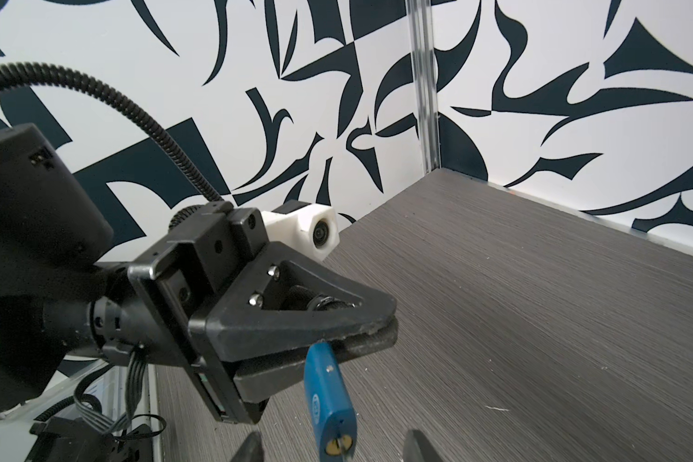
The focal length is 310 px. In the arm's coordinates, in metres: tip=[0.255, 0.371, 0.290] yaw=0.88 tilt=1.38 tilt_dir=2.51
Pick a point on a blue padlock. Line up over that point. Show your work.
Blue padlock: pixel (332, 414)
Where the gripper would land: below the picture
Error right in the picture ≈ -0.001 m
Error up in the picture ≈ 0.012 m
Picture right, in the arm's axes = (cos(yaw), sin(yaw)) = (cos(0.88), sin(0.88)) = (0.637, 0.771)
Picture up, in the arm's axes = (-sin(yaw), cos(yaw)) = (-0.771, 0.637)
Move = error right × picture right + error up × picture up = -0.001 × (0.637, 0.771) + 0.012 × (-0.771, 0.637) = (-0.010, 0.007) m
Goal = tip + move = (0.255, 0.371) + (-0.010, 0.007) = (0.245, 0.378) m
Distance to move = √((-0.010)² + 0.007²) = 0.012 m
Lined up to begin with (within 0.02 m)? 0.012 < 0.02, so yes
